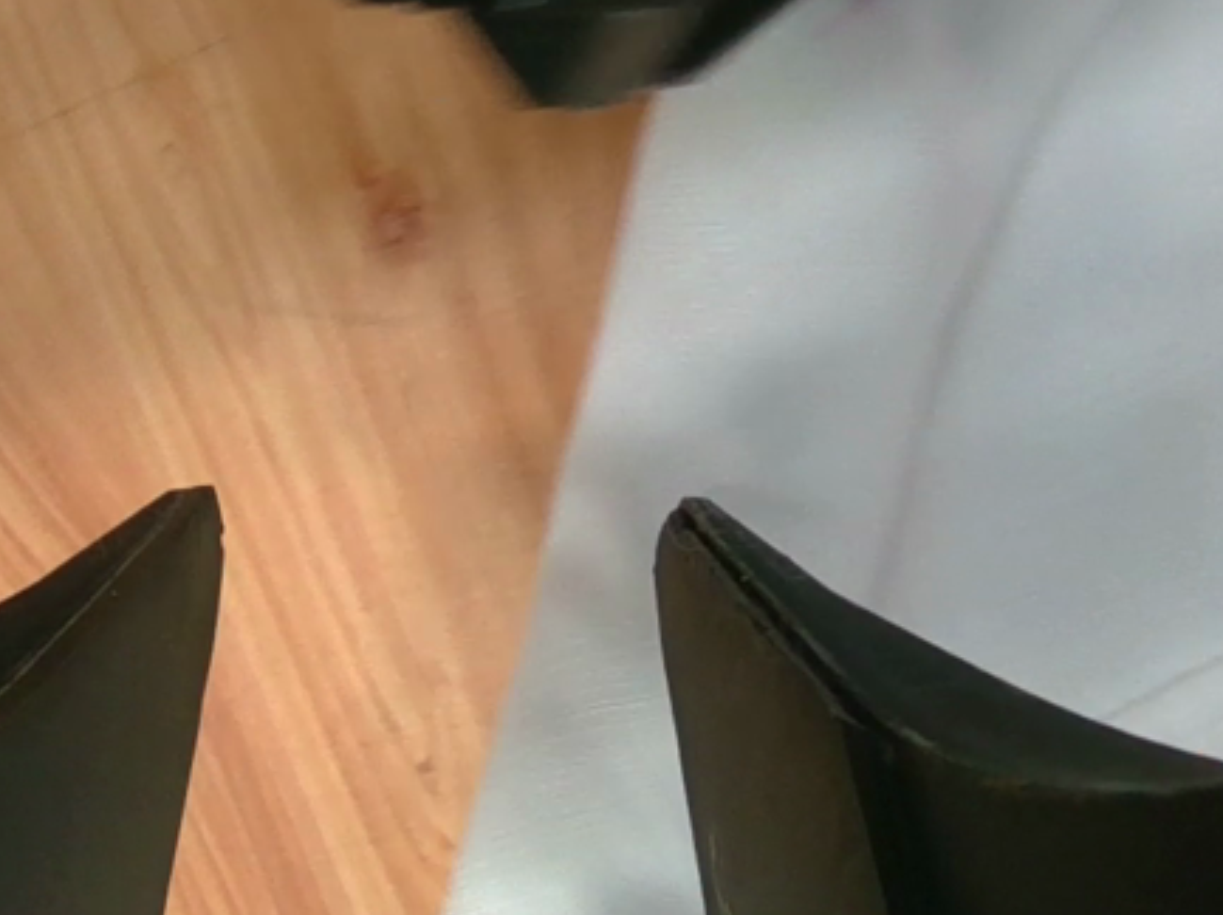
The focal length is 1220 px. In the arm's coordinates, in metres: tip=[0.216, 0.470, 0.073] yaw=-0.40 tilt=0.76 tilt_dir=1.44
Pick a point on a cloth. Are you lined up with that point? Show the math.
Cloth: at (1091, 334)
Going straight down, the gripper lands at: (527, 425)
Gap right in the picture ~ 0.086 m
Gap up in the picture ~ 0.018 m
Picture right, in the arm's axes = (cos(yaw), sin(yaw)) = (cos(-0.40), sin(-0.40)) = (0.921, -0.389)
Picture up, in the arm's axes = (-sin(yaw), cos(yaw)) = (0.389, 0.921)
Move = gap right * picture right + gap up * picture up = 0.086 * (0.921, -0.389) + 0.018 * (0.389, 0.921) = (0.086, -0.017) m
New position = tip + move = (0.216, 0.470) + (0.086, -0.017) = (0.302, 0.453) m
Length of the move = sqrt(0.086**2 + (-0.017)**2) = 0.088 m
Lined up (within 0.02 m)? 0.088 >= 0.02, so no
